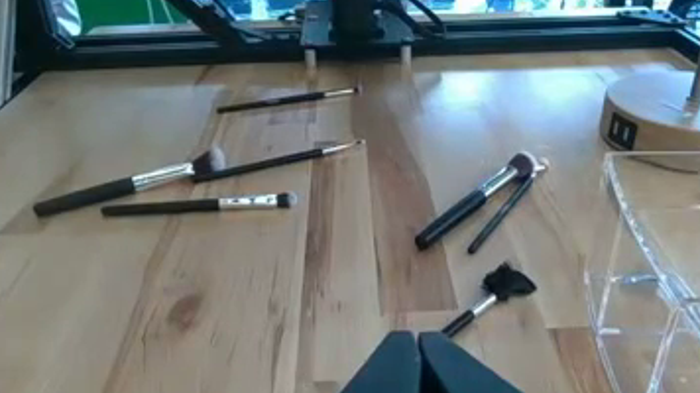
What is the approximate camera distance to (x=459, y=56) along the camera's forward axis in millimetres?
743

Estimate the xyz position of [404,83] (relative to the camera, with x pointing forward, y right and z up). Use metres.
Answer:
(0.671, 0.057, 0.116)

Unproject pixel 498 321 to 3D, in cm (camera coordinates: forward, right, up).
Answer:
(33.9, 8.1, -6.8)

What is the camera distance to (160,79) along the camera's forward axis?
71.0cm

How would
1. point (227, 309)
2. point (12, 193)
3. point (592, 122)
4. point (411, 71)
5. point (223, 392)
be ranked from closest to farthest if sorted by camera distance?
1. point (223, 392)
2. point (227, 309)
3. point (12, 193)
4. point (592, 122)
5. point (411, 71)

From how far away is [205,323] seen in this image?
348 mm

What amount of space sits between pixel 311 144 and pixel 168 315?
23.3 cm

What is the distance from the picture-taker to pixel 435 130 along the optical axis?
0.563 metres

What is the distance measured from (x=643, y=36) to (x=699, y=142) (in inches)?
12.76

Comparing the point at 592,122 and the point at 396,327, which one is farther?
the point at 592,122

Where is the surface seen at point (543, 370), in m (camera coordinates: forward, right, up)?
(0.307, 0.096, -0.086)

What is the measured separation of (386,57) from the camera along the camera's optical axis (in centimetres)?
73.7

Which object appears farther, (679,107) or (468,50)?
(468,50)

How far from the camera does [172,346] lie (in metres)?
0.332

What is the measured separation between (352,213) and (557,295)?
0.152 meters

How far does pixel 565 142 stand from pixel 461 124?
0.299ft

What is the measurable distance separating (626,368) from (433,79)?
0.425 meters

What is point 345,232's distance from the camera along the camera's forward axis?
0.424 metres

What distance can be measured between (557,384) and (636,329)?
0.064 metres

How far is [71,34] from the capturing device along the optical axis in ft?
2.508

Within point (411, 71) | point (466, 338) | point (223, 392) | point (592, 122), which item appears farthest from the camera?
point (411, 71)

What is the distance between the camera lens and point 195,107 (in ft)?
2.068

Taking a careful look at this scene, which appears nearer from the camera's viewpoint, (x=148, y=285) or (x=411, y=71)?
(x=148, y=285)
